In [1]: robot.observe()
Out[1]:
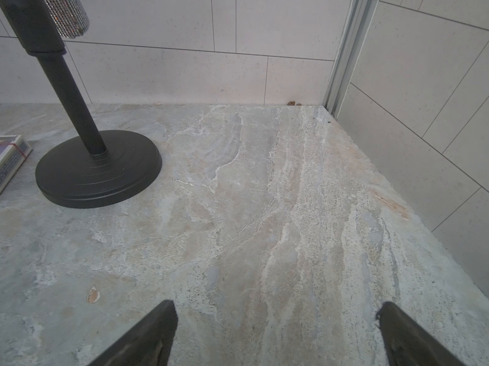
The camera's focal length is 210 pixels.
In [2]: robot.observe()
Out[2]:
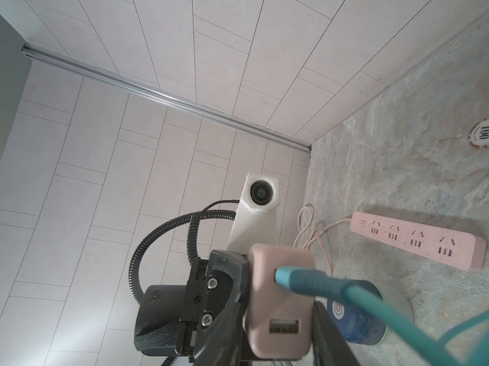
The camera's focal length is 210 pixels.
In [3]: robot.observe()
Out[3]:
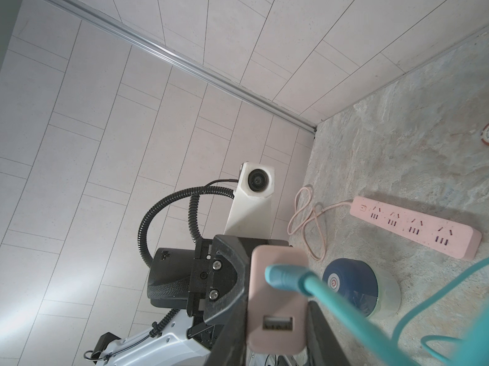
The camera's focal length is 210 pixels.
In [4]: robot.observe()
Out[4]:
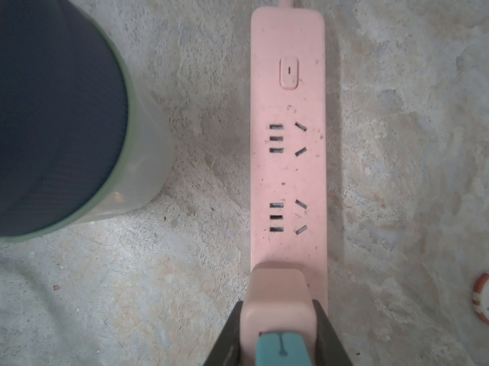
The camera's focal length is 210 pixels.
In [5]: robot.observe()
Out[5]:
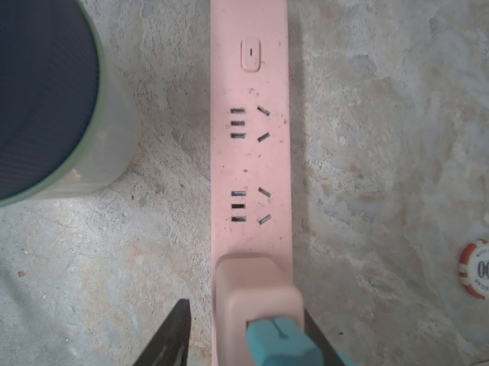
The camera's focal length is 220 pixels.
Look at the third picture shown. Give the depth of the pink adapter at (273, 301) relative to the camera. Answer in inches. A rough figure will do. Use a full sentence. Relative to the camera, the pink adapter at (273, 301) sits at a depth of 3 inches.
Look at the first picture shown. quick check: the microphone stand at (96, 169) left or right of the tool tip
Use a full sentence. Relative to the end effector, the microphone stand at (96, 169) falls on the left.
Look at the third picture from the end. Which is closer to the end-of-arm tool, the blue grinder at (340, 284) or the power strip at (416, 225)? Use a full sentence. Between the blue grinder at (340, 284) and the power strip at (416, 225), the closer to the fingers is the blue grinder.
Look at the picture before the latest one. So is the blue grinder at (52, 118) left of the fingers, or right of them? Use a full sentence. With the gripper as reference, the blue grinder at (52, 118) sits to the left.
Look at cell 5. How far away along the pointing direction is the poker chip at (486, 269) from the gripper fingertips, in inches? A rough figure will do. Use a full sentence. Moving straight along its axis, the tool tip reaches the level of the poker chip at (486, 269) after 2 inches.
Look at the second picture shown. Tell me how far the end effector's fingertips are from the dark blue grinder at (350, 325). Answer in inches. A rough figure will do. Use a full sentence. The dark blue grinder at (350, 325) sits 11 inches from the gripper's fingertips.
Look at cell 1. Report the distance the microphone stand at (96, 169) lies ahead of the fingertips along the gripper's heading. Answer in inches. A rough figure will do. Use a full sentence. The axial distance from the jaws to the microphone stand at (96, 169) is 6 inches.
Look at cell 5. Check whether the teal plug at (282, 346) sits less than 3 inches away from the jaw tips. yes
